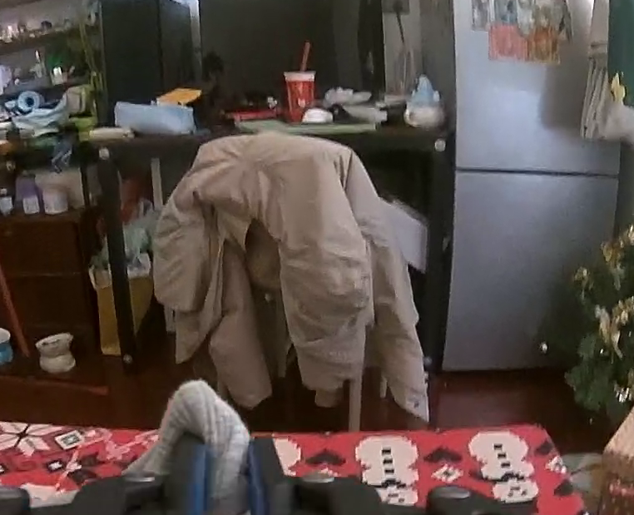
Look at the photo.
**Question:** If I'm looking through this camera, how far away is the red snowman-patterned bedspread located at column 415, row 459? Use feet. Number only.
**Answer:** 2.1

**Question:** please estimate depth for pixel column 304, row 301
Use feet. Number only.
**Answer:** 4.0

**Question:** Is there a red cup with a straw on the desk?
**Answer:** Yes, there is

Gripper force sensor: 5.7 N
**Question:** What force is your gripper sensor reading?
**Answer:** My gripper force sensor reads 5.7 N.

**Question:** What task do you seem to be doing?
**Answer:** Handling a light knitted cloth item

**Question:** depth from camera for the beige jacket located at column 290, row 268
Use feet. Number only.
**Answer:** 4.0

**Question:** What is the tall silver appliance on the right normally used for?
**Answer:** Keeping food cold

